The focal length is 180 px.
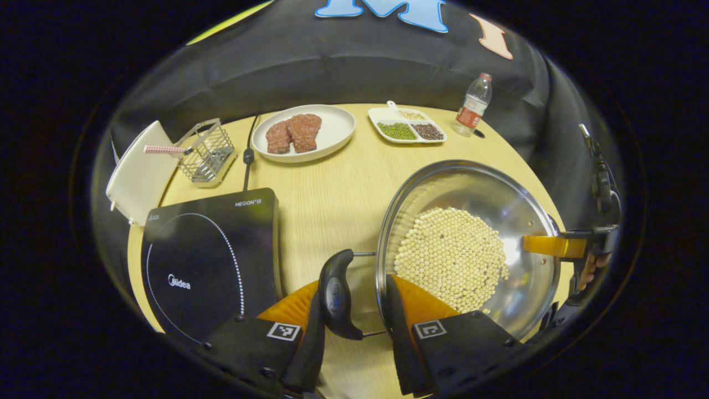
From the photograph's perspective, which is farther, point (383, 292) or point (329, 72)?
point (329, 72)

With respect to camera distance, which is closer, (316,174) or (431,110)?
(316,174)

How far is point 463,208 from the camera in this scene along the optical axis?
22.9cm

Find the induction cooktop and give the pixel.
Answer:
(207,260)

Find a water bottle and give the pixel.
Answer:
(471, 105)

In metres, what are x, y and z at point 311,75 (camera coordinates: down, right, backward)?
(-0.380, -0.116, -0.346)

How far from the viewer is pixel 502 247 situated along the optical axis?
0.19 m

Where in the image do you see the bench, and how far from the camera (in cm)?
[338,188], 26.6 cm

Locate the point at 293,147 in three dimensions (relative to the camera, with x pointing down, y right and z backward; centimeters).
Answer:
(-11.9, -12.0, -31.7)

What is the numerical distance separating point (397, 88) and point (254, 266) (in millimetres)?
576

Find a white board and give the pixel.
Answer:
(135, 177)

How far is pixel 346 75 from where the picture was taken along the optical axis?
364 mm

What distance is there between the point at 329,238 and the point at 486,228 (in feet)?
0.77

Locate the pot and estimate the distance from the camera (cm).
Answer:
(471, 244), 20.1 cm

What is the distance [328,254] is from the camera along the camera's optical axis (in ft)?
0.68

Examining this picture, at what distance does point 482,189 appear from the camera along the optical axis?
211 millimetres

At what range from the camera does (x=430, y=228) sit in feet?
0.70

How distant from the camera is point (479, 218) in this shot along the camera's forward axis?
8.78 inches

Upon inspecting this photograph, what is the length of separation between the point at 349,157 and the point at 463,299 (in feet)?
1.01

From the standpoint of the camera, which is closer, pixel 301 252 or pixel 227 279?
pixel 227 279

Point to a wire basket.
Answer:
[207, 155]

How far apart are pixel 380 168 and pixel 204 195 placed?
339mm

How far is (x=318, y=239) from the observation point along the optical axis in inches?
8.54
